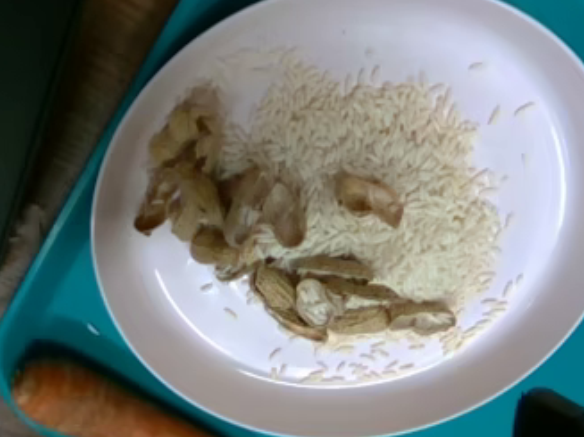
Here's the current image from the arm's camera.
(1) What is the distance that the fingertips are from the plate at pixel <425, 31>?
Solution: ~0.138 m
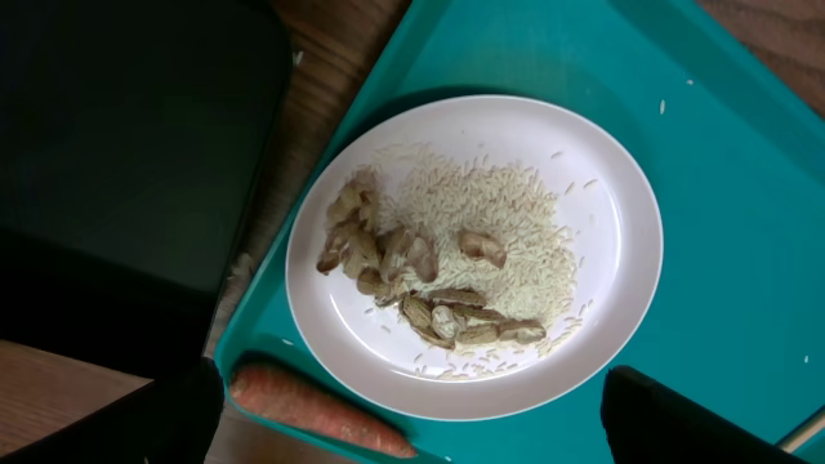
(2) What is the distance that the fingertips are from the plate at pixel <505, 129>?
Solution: ~0.132 m
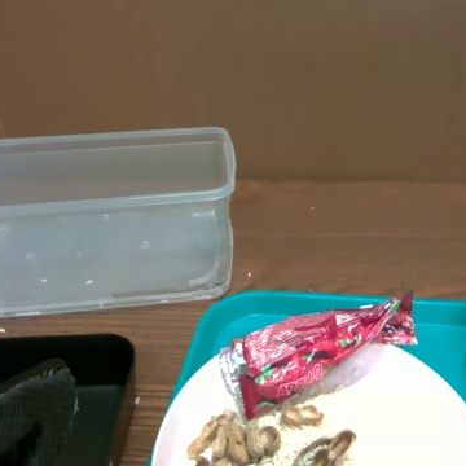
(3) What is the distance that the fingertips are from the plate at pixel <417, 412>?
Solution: ~0.210 m
